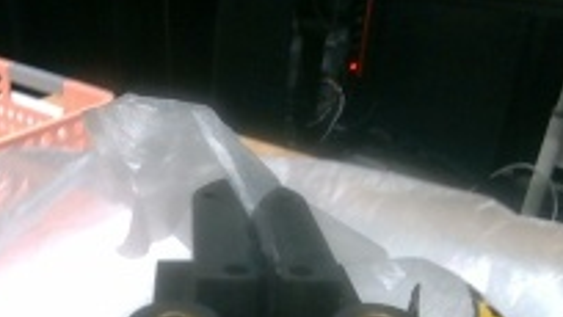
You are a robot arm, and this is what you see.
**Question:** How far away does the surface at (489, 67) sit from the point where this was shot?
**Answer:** 1.79 m

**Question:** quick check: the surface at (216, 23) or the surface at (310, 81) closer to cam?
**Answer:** The surface at (216, 23)

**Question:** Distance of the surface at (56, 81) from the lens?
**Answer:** 0.48 m

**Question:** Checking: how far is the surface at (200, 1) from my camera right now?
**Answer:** 1.56 m

